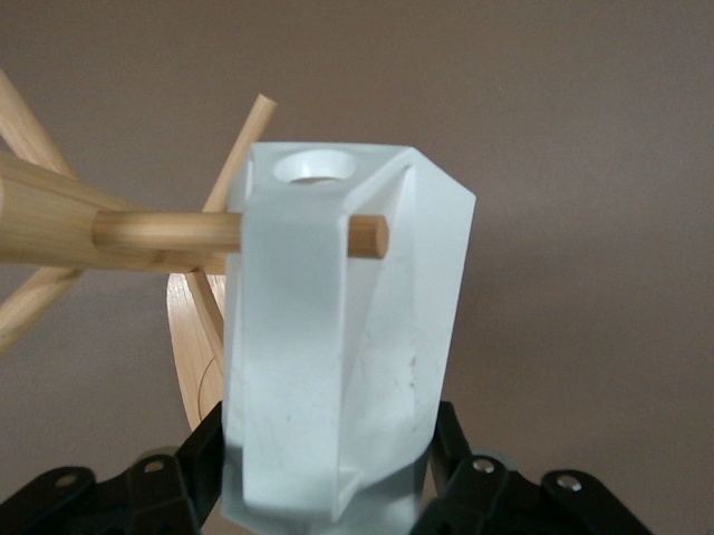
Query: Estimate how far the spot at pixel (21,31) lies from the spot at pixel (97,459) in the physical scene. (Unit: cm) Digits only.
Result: 36.2
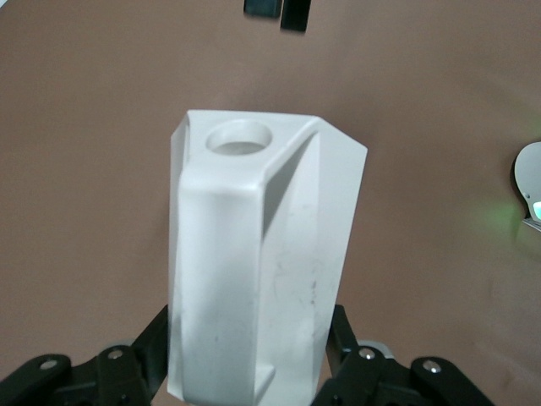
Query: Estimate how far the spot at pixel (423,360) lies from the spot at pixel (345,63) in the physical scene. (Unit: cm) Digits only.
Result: 60.4
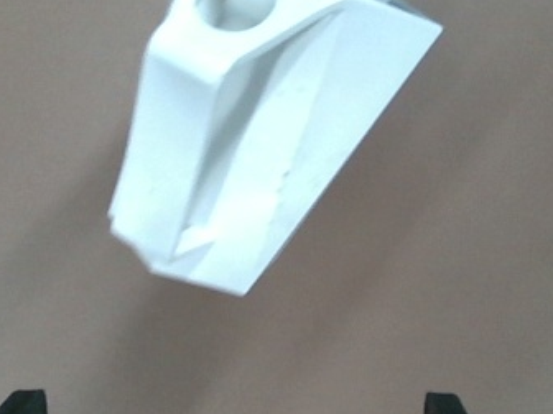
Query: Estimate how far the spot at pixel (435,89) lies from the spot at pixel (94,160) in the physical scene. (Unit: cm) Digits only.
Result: 31.7
